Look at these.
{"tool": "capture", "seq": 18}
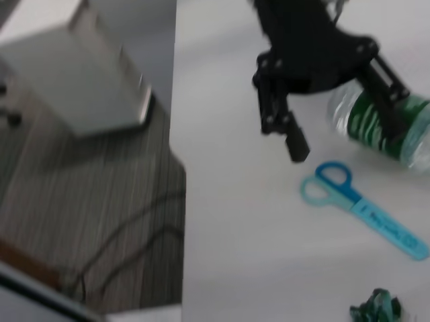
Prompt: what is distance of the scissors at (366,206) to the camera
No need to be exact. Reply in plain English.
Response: It's roughly 351mm from the lens.

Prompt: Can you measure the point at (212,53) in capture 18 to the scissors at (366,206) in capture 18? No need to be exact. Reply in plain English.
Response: It's about 331mm.

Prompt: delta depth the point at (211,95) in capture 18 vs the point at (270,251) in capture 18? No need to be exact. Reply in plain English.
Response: Roughly 162mm.

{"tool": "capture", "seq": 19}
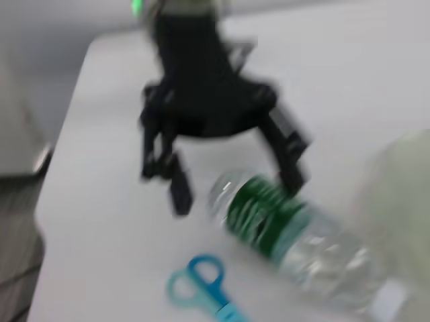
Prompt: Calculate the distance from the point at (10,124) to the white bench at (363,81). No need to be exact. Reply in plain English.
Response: roughly 1284mm

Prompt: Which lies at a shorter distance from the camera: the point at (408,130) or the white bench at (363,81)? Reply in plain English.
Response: The point at (408,130), by the look of it.

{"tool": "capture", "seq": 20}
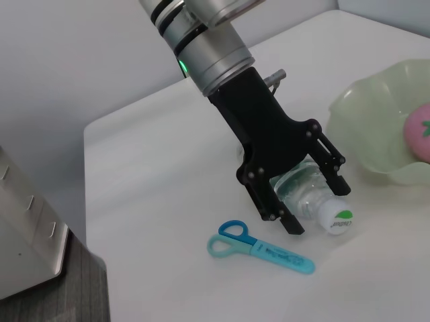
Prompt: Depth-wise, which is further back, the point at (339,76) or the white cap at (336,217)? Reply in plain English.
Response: The farther one is the point at (339,76).

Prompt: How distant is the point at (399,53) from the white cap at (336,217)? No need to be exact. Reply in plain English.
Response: I'd say 386mm.

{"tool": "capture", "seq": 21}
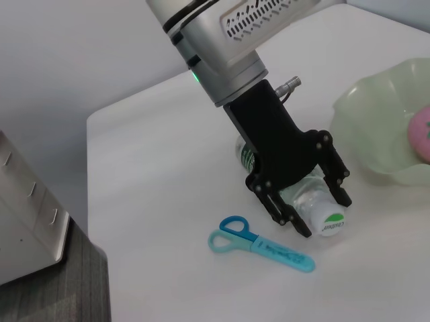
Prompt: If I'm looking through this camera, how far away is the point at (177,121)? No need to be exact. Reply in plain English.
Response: It's about 704mm away.

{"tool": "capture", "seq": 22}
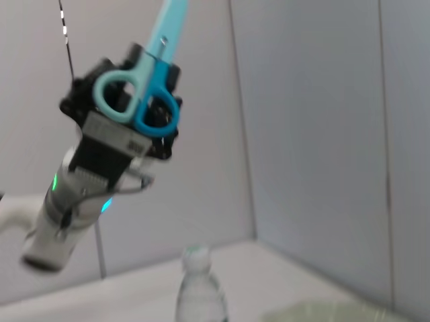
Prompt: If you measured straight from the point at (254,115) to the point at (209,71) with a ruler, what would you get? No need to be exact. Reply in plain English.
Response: Just about 147mm.

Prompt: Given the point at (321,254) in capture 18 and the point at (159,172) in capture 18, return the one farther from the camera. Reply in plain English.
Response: The point at (159,172) in capture 18 sits farther back.

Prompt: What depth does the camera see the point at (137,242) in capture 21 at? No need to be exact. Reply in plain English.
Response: Around 497mm.

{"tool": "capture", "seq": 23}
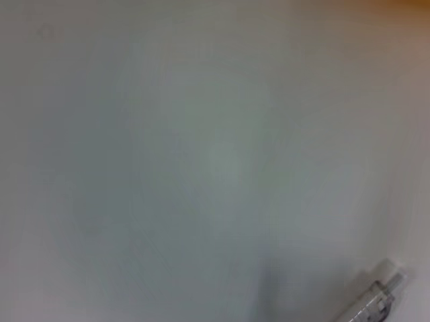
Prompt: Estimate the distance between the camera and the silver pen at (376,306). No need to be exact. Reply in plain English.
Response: Maybe 180mm.

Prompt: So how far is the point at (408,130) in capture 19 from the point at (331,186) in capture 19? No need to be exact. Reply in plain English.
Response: Looks like 122mm.

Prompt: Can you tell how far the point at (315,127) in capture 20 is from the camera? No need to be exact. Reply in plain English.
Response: Looks like 365mm.

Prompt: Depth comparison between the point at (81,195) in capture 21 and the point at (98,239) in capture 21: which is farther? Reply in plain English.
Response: My answer is the point at (81,195) in capture 21.

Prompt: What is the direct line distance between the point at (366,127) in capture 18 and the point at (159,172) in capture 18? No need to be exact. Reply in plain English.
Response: Just about 1249mm.

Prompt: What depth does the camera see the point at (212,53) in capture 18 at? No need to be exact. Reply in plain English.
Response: I'd say 583mm.

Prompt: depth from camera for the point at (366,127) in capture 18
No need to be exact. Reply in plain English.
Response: 356mm or so.

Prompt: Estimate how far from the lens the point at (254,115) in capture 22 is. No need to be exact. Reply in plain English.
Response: Roughly 888mm from the viewpoint.

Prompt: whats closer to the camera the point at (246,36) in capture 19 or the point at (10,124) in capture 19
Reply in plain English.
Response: The closer one is the point at (246,36) in capture 19.

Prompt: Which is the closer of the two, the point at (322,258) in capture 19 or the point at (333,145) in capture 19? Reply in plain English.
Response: The point at (322,258) in capture 19 is in front.

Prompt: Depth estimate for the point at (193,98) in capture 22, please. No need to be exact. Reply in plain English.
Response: That's 912mm.

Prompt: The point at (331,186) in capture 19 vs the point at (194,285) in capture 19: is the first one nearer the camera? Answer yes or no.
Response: No

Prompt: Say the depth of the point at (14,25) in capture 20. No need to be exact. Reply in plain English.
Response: I'd say 726mm.

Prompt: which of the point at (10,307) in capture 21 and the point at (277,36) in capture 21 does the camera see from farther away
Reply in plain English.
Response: The point at (10,307) in capture 21, by depth.

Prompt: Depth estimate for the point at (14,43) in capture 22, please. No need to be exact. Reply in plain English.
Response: Roughly 759mm from the viewpoint.

